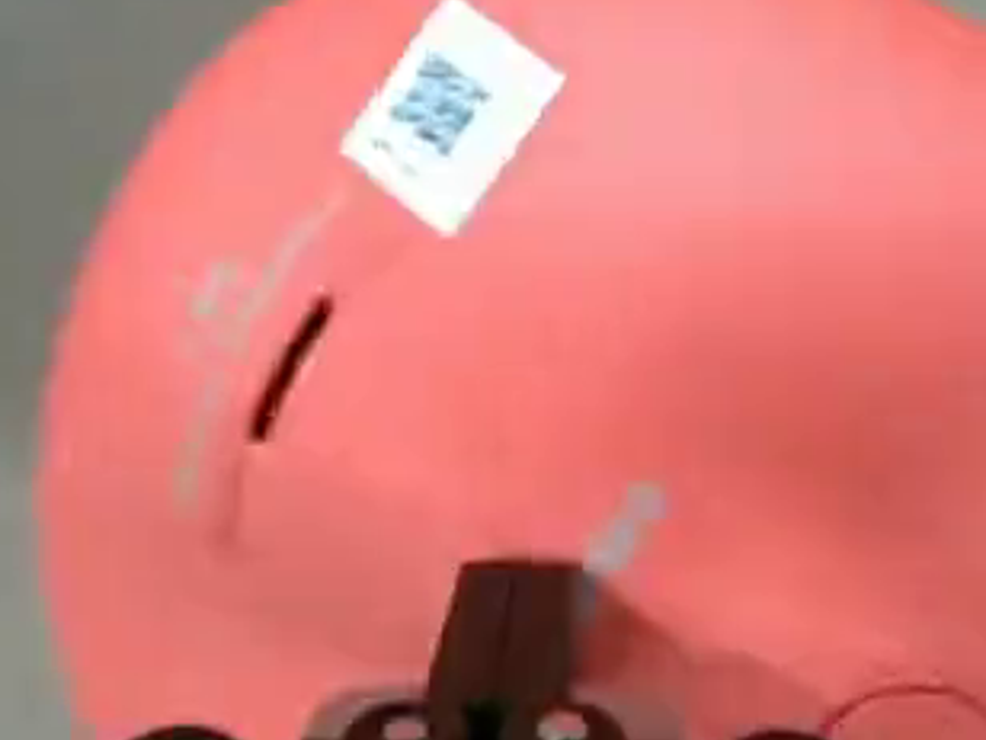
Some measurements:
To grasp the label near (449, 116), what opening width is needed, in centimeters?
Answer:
Roughly 1.9 cm.
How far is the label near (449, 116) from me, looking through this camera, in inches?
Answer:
Around 6.3 in.
